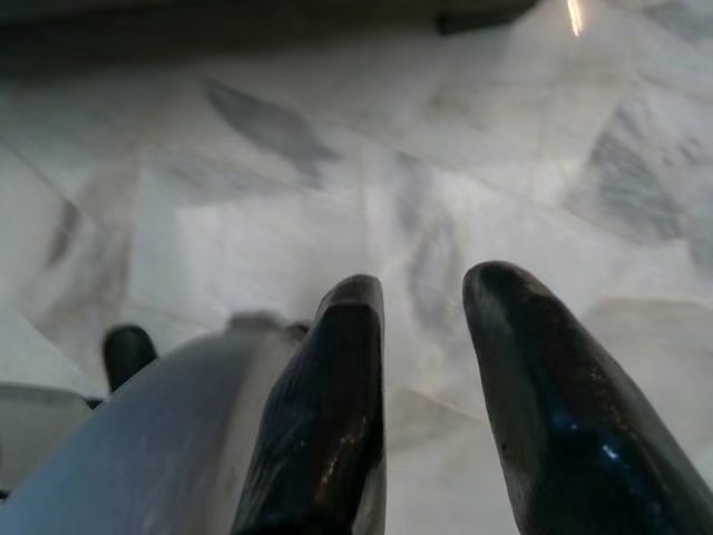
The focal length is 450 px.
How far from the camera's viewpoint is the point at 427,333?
2.150ft

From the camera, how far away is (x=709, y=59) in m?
0.696

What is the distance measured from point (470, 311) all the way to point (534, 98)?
2.230 feet

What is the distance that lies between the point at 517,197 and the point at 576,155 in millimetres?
113

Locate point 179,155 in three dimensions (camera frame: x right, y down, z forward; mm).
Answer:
(-255, -148, 654)

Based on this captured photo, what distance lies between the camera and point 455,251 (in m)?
0.659

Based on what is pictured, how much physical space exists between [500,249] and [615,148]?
236mm

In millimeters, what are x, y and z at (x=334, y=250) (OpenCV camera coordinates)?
(-29, -10, 652)

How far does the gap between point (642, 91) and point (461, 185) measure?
0.319 meters

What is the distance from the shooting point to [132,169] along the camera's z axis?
2.141ft

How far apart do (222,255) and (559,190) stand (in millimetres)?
507

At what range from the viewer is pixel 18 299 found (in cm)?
63.1

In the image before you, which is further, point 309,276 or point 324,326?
point 309,276

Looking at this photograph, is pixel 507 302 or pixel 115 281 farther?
pixel 115 281

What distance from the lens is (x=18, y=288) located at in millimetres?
631

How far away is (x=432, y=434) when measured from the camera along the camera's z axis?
651 millimetres

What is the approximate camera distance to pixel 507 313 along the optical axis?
0.243ft

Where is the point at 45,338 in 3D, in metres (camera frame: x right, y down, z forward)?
(-0.437, 0.115, 0.632)

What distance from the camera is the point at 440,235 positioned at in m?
0.660

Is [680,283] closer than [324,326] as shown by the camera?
No

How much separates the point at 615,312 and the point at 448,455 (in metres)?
0.329
